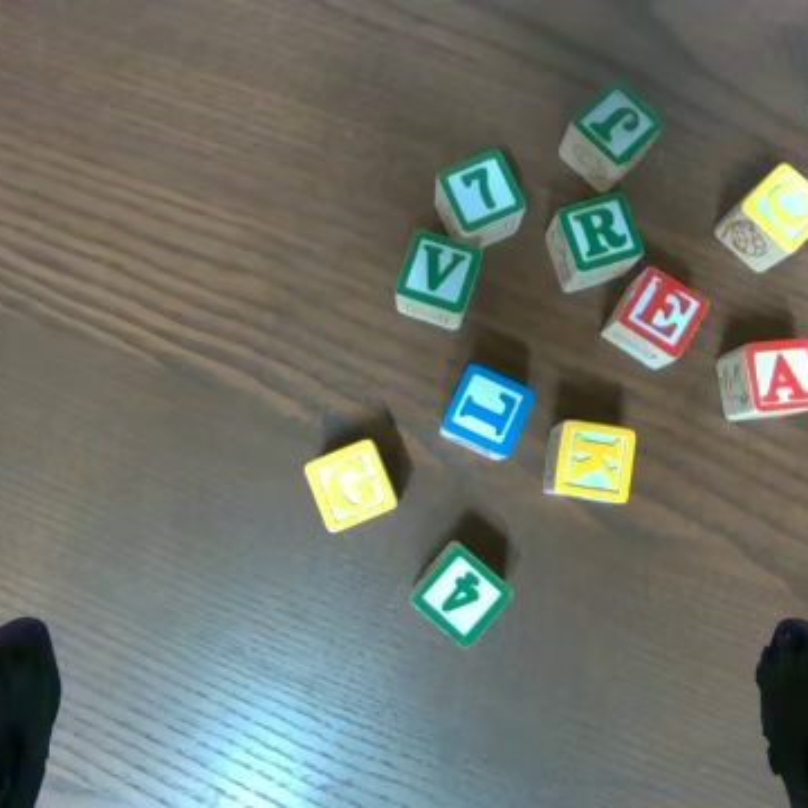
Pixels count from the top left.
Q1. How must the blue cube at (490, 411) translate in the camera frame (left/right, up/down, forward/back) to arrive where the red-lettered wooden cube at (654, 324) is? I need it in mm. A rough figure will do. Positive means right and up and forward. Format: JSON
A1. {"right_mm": 68, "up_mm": 36, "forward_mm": 4}

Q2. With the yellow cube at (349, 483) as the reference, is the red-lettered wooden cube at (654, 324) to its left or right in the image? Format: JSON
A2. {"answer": "right"}

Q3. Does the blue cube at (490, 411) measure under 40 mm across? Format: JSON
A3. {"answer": true}

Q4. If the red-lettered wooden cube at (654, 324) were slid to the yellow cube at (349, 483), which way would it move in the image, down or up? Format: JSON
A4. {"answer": "down"}

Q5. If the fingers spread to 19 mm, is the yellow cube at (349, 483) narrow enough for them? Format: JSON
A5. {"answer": false}

